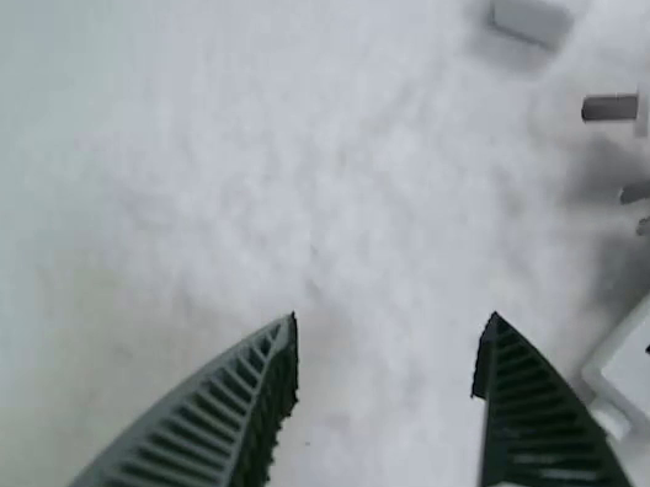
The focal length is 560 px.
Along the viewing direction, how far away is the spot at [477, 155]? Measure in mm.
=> About 182 millimetres from the camera.
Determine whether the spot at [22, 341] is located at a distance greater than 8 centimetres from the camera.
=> Yes.
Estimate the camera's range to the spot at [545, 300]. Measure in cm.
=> The spot at [545, 300] sits about 16.8 centimetres away.
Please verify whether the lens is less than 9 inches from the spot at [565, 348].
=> Yes.
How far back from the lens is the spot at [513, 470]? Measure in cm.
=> I'd say 8.4 centimetres.
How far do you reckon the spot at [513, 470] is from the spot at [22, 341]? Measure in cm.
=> 17.1 centimetres
